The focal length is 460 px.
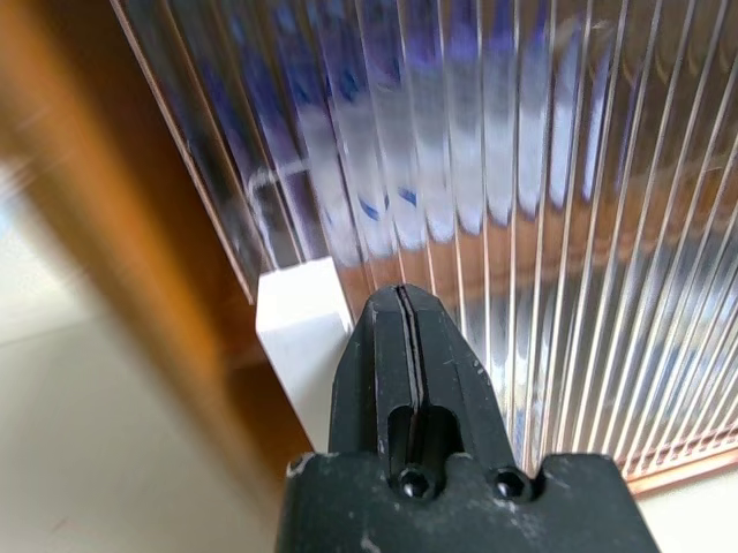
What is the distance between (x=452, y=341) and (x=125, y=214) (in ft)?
0.25

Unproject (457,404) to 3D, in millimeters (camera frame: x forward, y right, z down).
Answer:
(71, 14, 20)

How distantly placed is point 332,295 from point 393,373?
0.094 ft

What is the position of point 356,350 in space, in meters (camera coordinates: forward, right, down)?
(0.082, -0.002, 0.013)

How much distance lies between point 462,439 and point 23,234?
0.10m

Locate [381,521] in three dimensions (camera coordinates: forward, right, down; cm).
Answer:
(6.2, 0.2, 3.3)

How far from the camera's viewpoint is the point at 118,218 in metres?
0.10

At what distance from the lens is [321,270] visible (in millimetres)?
110

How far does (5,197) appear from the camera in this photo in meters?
0.09

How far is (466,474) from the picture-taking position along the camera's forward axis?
0.07 m

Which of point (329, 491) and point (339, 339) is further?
point (339, 339)

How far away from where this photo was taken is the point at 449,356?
0.08m

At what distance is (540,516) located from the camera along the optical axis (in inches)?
2.37

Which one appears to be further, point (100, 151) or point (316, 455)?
point (100, 151)

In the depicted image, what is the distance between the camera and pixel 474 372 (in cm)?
7.7

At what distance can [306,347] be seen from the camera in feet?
0.31

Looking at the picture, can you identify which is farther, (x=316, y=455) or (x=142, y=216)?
(x=142, y=216)

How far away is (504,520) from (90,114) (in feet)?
0.36

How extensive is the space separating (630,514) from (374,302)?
0.06 m

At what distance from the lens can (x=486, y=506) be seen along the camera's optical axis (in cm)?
6.4
